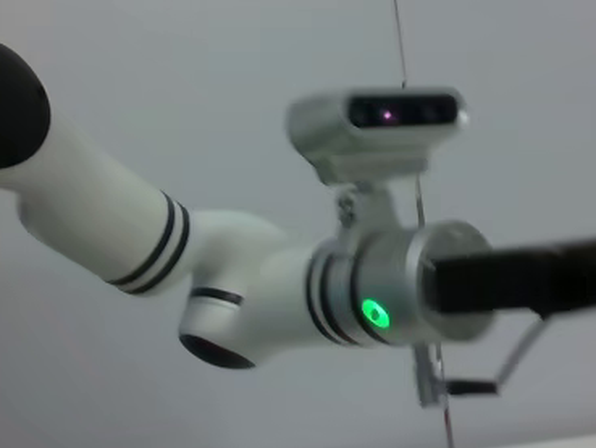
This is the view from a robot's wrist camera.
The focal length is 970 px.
- How far does the spot at pixel (110, 115) lie from the point of view of this shot, in inches?
- 33.6 inches
- Measure the spot at pixel (559, 128) to the spot at pixel (110, 115), straight line. In inches, please.
- 15.5 inches
- Need depth of the spot at pixel (559, 128) from the camera. In inches, please.
- 33.6 inches
